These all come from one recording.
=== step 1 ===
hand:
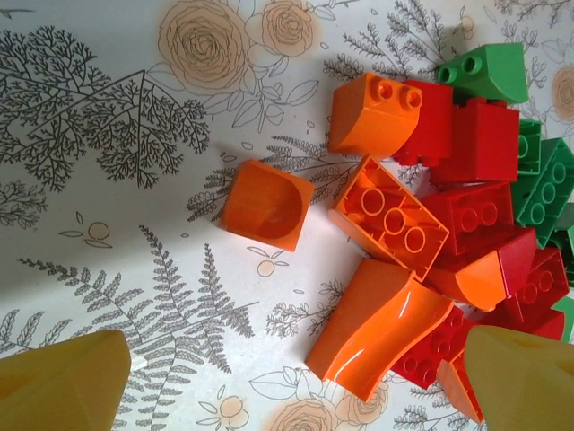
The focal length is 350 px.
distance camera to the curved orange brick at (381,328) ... 16.4cm
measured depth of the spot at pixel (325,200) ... 17.8cm
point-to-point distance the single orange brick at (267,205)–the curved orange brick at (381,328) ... 7.9cm
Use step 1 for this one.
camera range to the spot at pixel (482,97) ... 18.0cm
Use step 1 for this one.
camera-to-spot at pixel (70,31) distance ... 13.2cm
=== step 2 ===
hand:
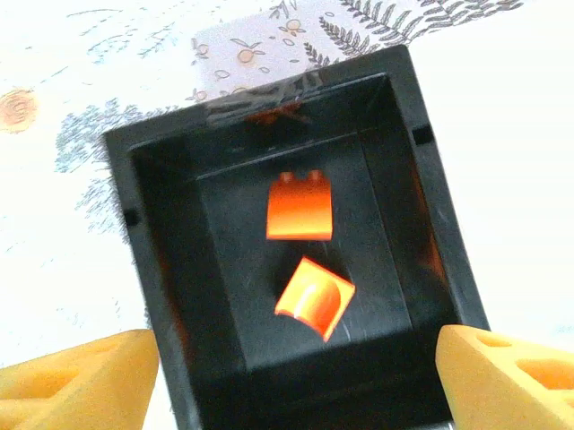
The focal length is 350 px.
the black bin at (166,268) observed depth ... 13.7cm
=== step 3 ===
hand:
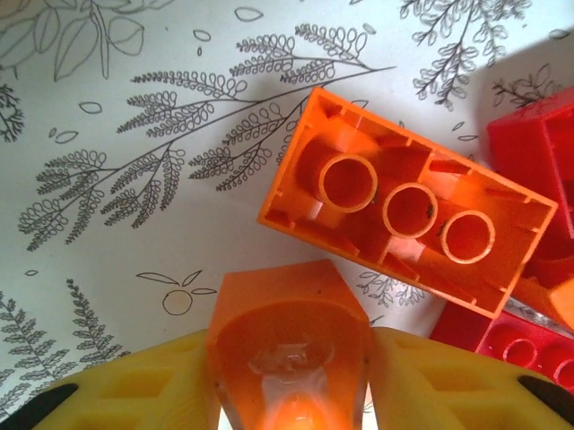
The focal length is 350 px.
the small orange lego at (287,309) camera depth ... 8.0cm
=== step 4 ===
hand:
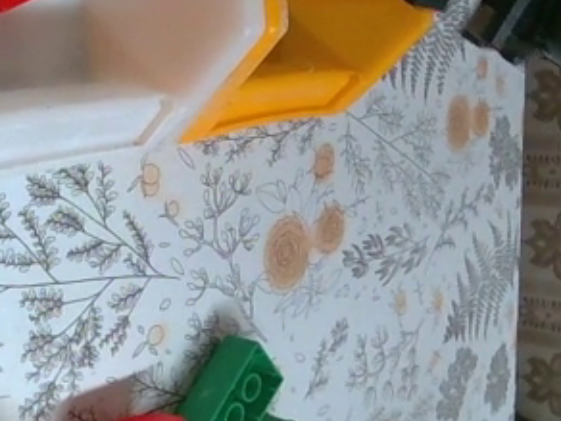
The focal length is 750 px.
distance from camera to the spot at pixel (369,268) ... 46.6cm
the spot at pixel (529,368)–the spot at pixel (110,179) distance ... 58.5cm
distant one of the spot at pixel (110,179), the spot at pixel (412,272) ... the spot at pixel (412,272)
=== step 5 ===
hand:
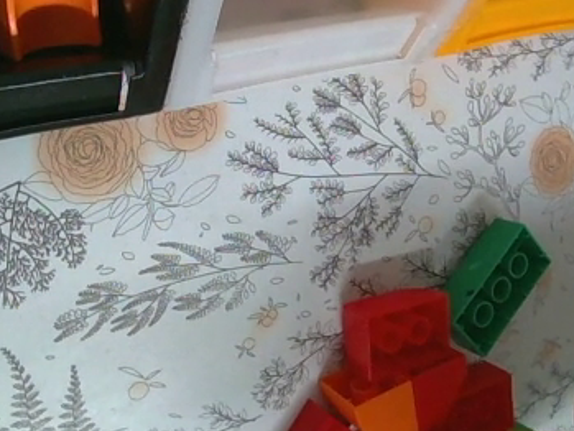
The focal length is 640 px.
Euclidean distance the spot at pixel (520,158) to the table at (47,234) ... 25.1cm
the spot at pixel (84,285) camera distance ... 25.3cm
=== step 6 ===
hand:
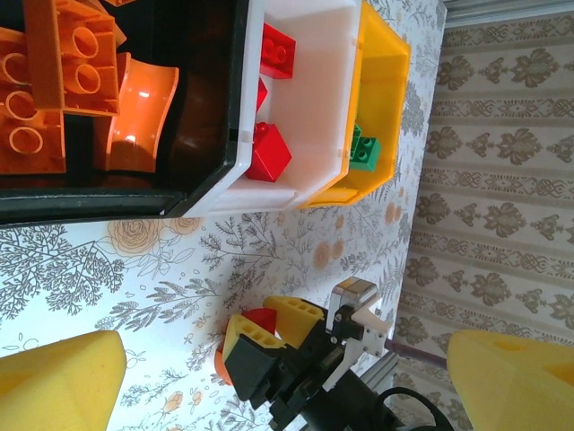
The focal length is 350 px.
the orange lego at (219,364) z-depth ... 32.8cm
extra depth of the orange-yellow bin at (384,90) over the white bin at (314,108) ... 8.3cm
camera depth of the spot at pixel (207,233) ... 29.6cm
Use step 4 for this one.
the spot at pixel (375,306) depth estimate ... 47.5cm
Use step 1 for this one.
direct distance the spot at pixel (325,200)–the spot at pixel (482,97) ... 9.8cm
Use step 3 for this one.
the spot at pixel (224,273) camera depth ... 10.1cm
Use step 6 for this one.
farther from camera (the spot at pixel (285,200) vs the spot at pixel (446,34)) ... the spot at pixel (446,34)
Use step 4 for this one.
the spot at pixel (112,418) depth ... 30.7cm
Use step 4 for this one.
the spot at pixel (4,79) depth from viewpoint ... 24.9cm
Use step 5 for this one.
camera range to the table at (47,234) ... 24.3cm
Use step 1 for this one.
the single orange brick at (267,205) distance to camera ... 15.6cm
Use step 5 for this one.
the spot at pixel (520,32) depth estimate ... 29.5cm
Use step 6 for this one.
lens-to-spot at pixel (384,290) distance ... 66.5cm
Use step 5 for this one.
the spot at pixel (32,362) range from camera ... 24.9cm
